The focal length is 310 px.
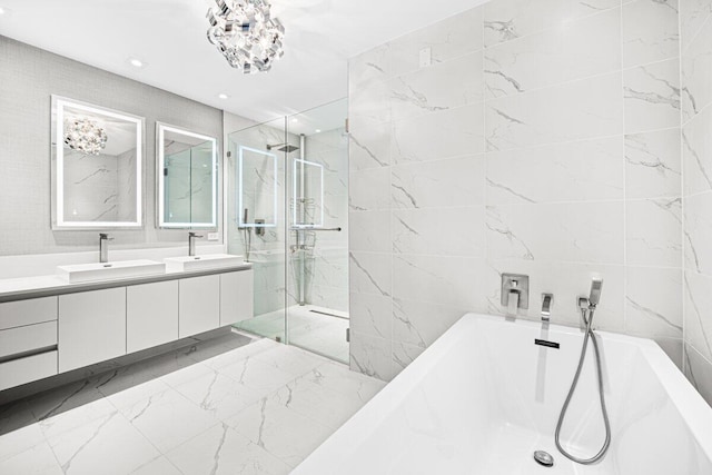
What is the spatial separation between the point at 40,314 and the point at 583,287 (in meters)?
3.11

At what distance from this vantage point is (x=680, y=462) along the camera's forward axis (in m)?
0.87

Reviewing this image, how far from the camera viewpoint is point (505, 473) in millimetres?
1272

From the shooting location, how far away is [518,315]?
5.82ft

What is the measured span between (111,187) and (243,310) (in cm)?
158

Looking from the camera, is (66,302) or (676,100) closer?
(676,100)

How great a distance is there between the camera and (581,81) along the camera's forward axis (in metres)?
1.59

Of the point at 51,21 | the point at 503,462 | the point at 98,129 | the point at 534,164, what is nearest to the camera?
the point at 503,462

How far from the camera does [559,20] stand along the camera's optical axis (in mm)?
1648

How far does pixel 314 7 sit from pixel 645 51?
1.73m

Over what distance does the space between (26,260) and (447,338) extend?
2.90 m

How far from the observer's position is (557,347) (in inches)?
61.6

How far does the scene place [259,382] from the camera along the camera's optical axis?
7.72ft

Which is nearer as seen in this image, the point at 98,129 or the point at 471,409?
the point at 471,409

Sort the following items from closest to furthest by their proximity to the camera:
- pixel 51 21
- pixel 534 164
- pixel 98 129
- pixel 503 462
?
pixel 503 462, pixel 534 164, pixel 51 21, pixel 98 129

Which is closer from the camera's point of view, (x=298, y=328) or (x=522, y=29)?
(x=522, y=29)

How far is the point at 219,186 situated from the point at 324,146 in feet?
4.50

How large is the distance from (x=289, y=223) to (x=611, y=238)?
247 centimetres

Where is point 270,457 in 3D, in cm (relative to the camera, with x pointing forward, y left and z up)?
(159, 43, -111)

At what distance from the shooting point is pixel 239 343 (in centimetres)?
316

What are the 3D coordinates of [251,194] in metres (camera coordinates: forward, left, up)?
(3.41, 1.13, 0.47)

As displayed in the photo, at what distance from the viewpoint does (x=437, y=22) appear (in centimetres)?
202

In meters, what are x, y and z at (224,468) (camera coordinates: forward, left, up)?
(1.52, 0.64, -1.11)
